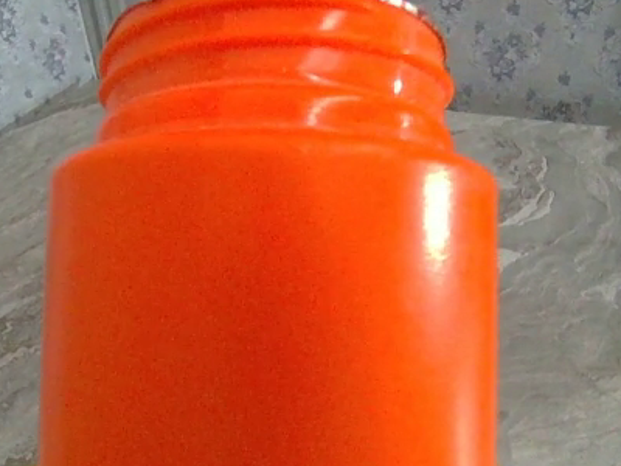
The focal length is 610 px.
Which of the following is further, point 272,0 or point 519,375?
point 519,375

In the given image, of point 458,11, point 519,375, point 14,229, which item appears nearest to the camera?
point 519,375

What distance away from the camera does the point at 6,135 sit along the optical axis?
61.7cm

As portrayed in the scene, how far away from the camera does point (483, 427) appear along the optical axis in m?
0.06

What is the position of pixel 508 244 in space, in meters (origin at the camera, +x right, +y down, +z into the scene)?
(0.136, 0.009, 0.438)

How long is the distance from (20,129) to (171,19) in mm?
648

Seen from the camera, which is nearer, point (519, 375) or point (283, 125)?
point (283, 125)

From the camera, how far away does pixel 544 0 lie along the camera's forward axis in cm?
60.7

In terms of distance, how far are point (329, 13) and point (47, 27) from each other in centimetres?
73.2

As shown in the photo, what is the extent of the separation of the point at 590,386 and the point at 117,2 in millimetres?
674

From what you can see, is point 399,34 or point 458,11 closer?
point 399,34

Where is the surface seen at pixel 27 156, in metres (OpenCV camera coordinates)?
(-0.278, -0.076, 0.577)

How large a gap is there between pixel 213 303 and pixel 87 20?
0.80m

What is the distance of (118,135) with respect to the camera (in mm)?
60

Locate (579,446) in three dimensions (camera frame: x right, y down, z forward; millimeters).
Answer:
(129, 103, 302)

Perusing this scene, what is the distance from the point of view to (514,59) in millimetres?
643

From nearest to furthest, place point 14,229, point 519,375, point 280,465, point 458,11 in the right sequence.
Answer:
point 280,465 → point 519,375 → point 14,229 → point 458,11

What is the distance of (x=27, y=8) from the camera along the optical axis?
657 millimetres

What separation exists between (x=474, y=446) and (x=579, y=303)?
35.9 cm

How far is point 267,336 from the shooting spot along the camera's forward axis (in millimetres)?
50

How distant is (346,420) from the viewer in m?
0.05

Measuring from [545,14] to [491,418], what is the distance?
628 millimetres

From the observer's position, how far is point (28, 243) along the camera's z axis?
1.488 feet
